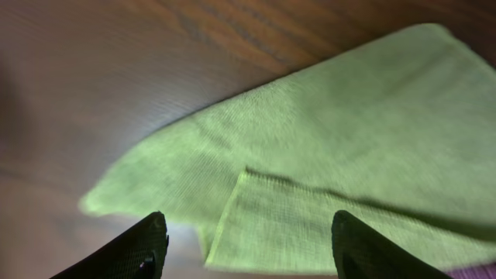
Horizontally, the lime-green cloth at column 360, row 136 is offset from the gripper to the right.
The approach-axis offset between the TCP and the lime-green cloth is 10.6 cm.
